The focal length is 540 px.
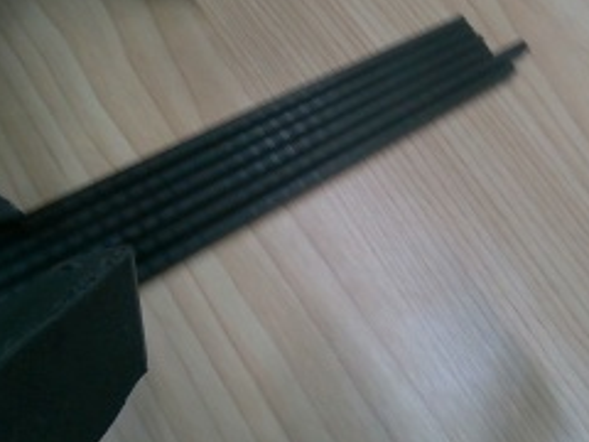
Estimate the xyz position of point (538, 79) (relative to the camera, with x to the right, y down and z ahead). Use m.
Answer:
(0.076, -0.044, 0.159)

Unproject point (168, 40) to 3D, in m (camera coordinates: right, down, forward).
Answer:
(-0.040, -0.057, 0.176)

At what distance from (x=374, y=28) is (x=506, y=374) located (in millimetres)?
114

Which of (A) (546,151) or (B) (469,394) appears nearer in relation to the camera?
(B) (469,394)

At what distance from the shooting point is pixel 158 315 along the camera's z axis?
136mm

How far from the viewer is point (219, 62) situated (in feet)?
0.56

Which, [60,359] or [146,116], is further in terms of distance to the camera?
[146,116]

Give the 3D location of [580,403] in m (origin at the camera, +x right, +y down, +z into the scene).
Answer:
(0.068, 0.043, 0.119)

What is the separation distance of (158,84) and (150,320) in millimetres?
74

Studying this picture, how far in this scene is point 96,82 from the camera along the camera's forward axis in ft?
0.56

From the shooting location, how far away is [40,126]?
0.16 metres

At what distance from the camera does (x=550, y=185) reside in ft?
0.47

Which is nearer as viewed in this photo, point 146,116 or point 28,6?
point 146,116

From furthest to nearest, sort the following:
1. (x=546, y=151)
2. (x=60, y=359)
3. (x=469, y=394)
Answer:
(x=546, y=151), (x=469, y=394), (x=60, y=359)

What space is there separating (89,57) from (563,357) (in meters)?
0.16

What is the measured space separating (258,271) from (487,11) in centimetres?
11.5

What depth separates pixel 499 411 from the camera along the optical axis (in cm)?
12.0

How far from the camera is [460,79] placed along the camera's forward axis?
158mm

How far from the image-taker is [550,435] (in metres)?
0.12

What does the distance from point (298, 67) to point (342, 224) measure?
0.06 m

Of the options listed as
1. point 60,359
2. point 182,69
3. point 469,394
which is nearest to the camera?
point 60,359

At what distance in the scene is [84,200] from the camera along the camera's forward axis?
0.15 m

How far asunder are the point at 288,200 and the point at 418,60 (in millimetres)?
61
